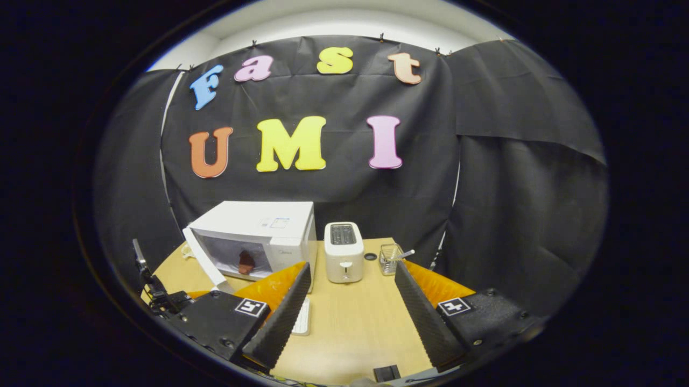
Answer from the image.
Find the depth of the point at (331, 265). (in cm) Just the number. 52.1
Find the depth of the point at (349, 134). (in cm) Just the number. 81.7
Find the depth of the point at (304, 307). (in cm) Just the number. 41.0
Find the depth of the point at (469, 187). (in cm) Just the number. 77.0
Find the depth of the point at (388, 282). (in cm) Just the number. 54.0
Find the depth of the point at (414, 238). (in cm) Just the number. 98.1
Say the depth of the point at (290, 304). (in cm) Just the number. 8.4
